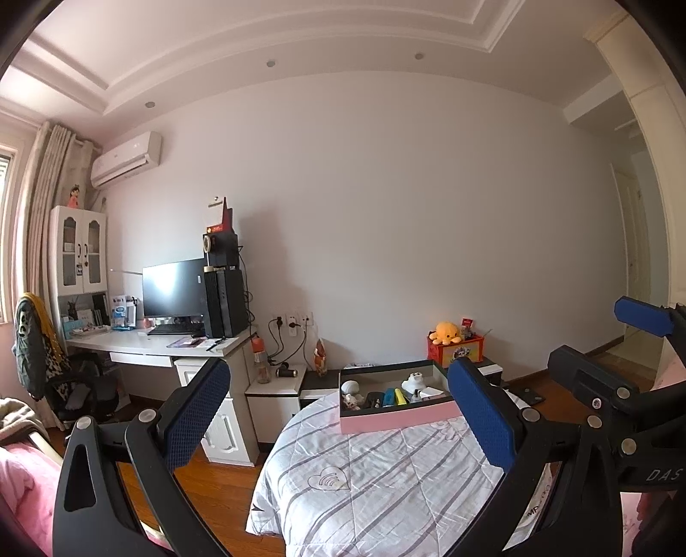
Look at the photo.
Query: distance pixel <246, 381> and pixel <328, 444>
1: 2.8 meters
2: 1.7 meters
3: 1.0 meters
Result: 3
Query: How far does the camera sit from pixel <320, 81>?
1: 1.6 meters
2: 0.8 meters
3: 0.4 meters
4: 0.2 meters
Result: 1
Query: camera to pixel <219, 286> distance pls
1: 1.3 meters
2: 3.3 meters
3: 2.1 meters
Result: 1
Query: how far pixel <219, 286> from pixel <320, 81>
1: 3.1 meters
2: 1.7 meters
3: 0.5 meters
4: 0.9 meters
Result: 2
